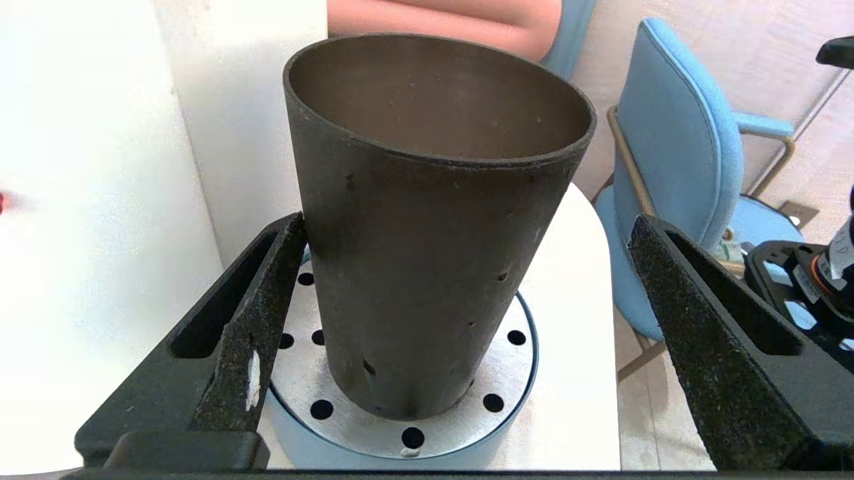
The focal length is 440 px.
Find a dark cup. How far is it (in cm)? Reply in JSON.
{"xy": [427, 234], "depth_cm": 8.9}
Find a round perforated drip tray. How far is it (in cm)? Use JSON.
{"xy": [514, 361], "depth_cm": 18.4}
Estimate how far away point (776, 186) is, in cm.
109.4
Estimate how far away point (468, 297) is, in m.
0.11
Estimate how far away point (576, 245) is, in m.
0.32
